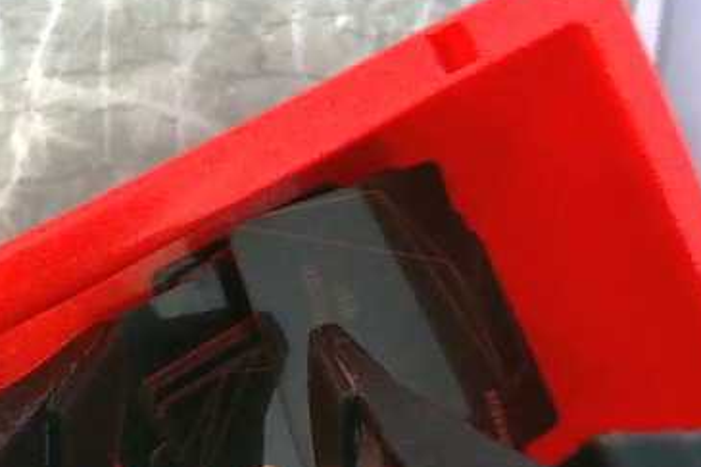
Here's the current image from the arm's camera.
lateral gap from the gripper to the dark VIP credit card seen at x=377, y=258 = right 3.3 cm
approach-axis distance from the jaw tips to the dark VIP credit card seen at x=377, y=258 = 2.4 cm
